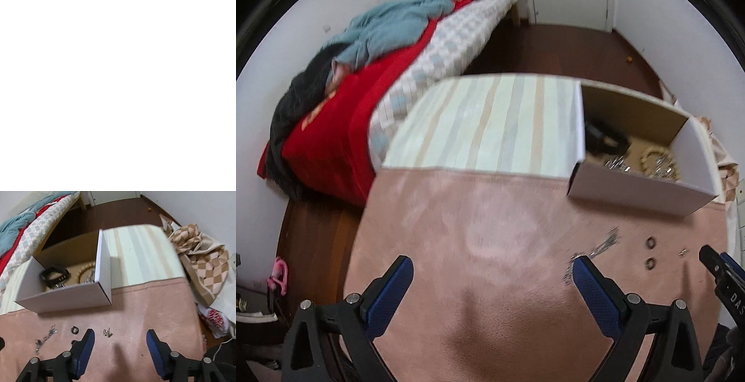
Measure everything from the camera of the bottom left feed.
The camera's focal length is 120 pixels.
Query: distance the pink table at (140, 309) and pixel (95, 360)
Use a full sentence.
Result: Going straight from the pink table at (140, 309) to pixel (95, 360) covers 10.7 cm.
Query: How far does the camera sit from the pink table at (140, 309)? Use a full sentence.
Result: The depth of the pink table at (140, 309) is 17.7 cm.
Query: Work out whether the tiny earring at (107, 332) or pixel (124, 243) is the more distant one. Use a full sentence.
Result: Between pixel (124, 243) and the tiny earring at (107, 332), the one that lies farther from the camera is pixel (124, 243).
